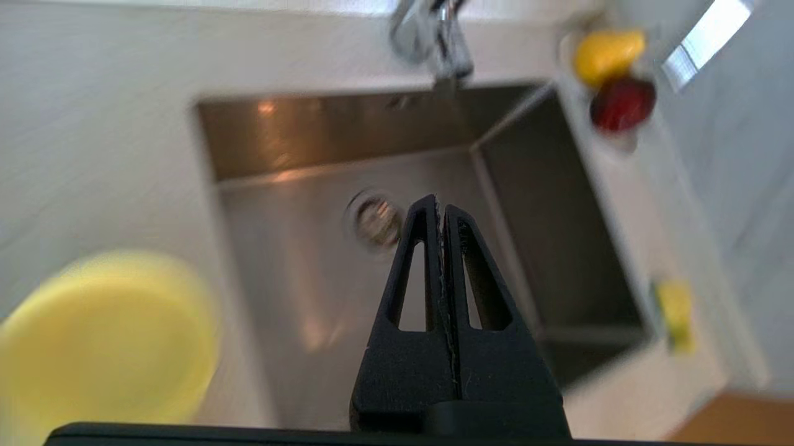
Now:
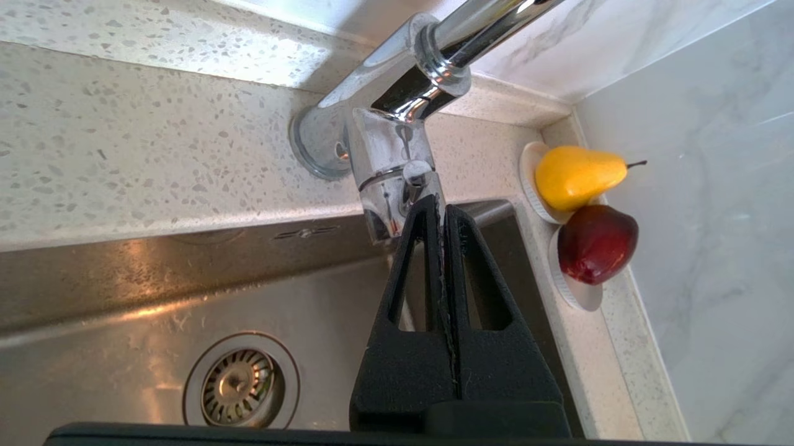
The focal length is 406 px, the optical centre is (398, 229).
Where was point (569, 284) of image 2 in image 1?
[607, 142]
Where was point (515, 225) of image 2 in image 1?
[557, 103]
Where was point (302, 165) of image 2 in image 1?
[397, 59]
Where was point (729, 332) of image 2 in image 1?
[744, 160]
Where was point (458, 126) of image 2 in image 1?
[504, 27]
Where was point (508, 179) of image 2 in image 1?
[550, 63]
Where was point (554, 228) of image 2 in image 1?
[588, 100]
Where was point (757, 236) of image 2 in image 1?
[764, 73]
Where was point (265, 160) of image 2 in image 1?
[378, 57]
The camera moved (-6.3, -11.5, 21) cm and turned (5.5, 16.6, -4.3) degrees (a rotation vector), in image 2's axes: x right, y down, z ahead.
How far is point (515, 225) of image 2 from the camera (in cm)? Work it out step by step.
Same point in image 1: (557, 103)
Lens distortion: small
Corrected for the turn = (557, 103) rotated by (-5.5, -16.6, 4.3) degrees = (437, 159)
Shift in x = 437 - 515 = -78 px
Pixels from centre = 437 - 398 = 39 px
Depth = (focal length · move right - pixels from centre · move ahead) / shift = (406 · (-6.3) - 39 · 21) / (-78) = (-2557.8 - 819) / (-78) = -3376.8 / (-78) = 43.3 cm
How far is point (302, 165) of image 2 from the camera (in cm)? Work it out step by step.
Same point in image 1: (397, 59)
Lens distortion: small
Corrected for the turn = (397, 59) rotated by (-5.5, -16.6, 4.3) degrees = (290, 94)
Shift in y = 94 - 165 = -71 px
Pixels from centre = 94 - 229 = -135 px
Depth = (focal length · move down - pixels from centre · move ahead) / shift = (406 · (-11.5) - (-135) · 21) / (-71) = (-4669 - (-2835)) / (-71) = -1834 / (-71) = 25.8 cm
